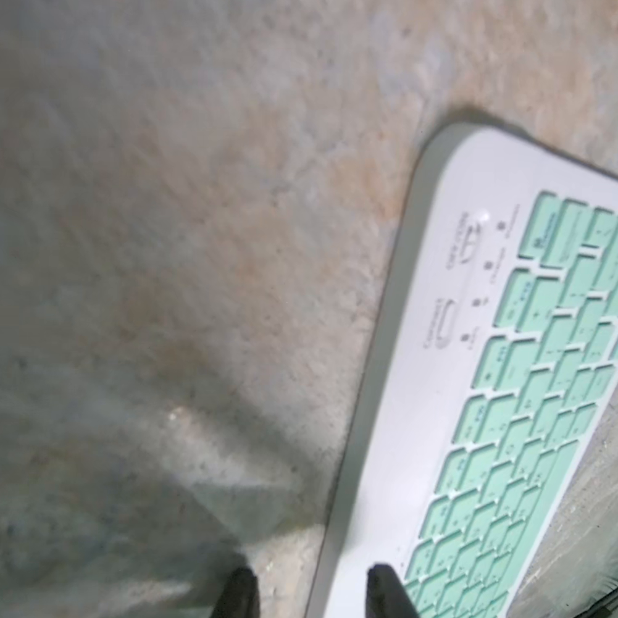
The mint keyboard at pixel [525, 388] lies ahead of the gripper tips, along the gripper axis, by five centimetres.
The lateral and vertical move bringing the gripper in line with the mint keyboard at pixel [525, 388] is seven centimetres right and two centimetres up.
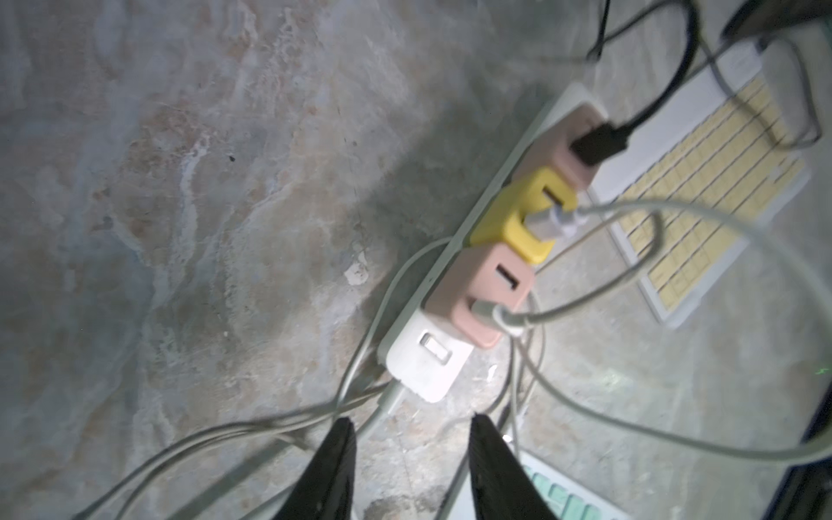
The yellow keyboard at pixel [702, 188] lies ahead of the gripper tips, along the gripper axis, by twenty centimetres.
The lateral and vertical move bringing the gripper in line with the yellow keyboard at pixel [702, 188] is twenty-six centimetres right and three centimetres up.
